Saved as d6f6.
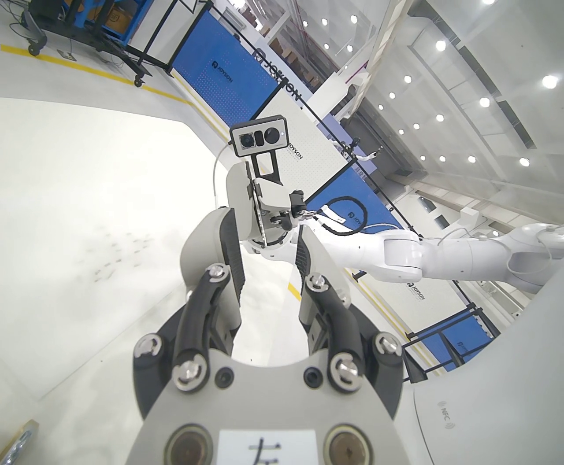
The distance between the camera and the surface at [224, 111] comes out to 3137 millimeters.
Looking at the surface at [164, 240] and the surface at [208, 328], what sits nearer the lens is the surface at [208, 328].
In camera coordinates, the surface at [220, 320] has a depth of 83 millimeters.
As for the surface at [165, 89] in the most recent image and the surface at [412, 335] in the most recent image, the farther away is the surface at [412, 335] in the most recent image.
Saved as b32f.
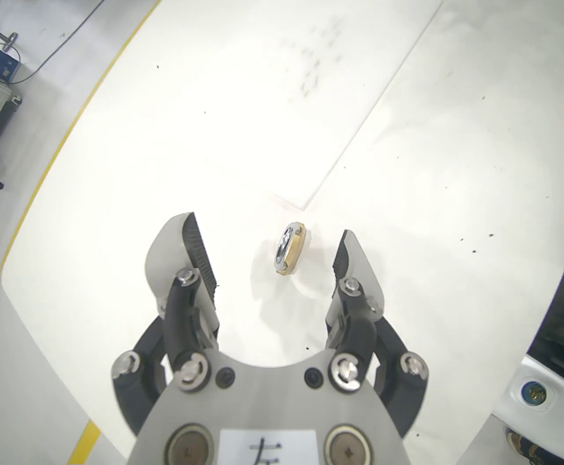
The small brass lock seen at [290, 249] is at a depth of 154 millimeters.
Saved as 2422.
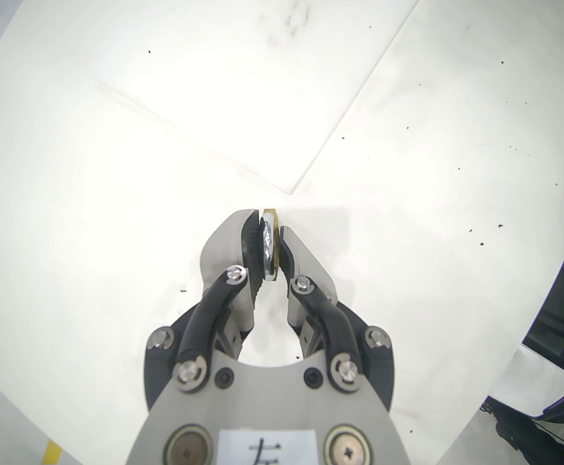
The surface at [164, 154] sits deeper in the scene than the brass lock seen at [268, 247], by 57 millimeters.
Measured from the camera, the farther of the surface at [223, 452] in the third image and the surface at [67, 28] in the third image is the surface at [67, 28] in the third image.
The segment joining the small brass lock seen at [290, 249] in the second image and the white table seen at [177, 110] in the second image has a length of 233 millimeters.
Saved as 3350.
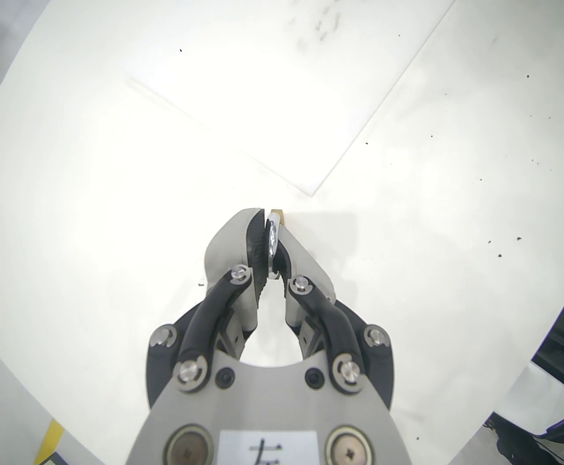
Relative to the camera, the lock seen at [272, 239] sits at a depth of 112 millimeters.
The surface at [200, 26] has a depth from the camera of 166 millimeters.
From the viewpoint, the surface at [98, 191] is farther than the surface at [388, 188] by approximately 24 millimeters.
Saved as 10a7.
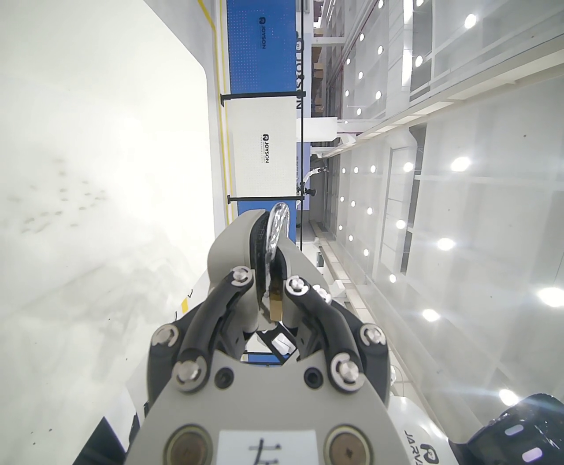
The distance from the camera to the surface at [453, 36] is 3250 millimeters.
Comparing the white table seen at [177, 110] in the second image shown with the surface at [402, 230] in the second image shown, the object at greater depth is the white table seen at [177, 110] in the second image shown.
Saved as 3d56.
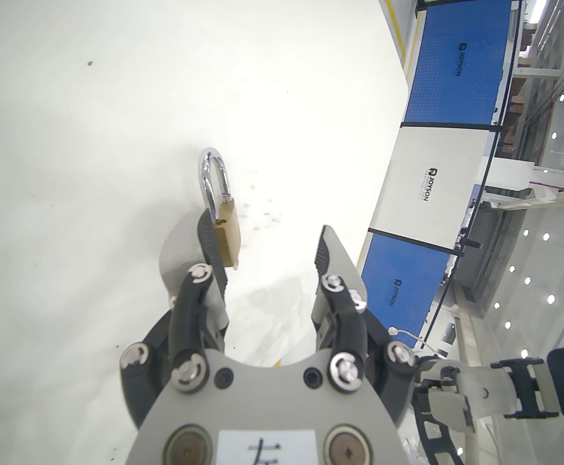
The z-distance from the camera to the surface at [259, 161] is 185 millimeters.
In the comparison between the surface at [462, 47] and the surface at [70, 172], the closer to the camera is the surface at [70, 172].
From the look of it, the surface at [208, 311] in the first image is 76 millimeters from the camera.
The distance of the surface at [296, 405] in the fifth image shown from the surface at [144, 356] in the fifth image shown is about 437 millimeters.
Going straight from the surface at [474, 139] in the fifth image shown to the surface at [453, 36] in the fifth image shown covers 1865 millimeters.
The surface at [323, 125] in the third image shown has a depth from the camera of 154 millimeters.
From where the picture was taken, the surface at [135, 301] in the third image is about 169 millimeters away.
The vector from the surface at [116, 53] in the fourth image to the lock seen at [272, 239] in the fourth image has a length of 230 millimeters.
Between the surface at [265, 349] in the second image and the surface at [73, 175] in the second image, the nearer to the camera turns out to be the surface at [265, 349] in the second image.
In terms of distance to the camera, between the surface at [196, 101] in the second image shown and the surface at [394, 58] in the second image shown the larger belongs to the surface at [196, 101] in the second image shown.
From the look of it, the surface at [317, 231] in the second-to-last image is 7824 millimeters from the camera.
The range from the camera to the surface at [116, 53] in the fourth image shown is 177 millimeters.
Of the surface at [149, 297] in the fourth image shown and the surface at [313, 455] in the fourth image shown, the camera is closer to the surface at [313, 455] in the fourth image shown.
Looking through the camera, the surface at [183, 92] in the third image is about 160 millimeters away.
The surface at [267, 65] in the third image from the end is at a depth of 161 millimeters.
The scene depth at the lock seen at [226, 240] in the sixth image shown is 131 millimeters.
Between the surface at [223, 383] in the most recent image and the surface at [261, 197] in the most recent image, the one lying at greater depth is the surface at [261, 197] in the most recent image.
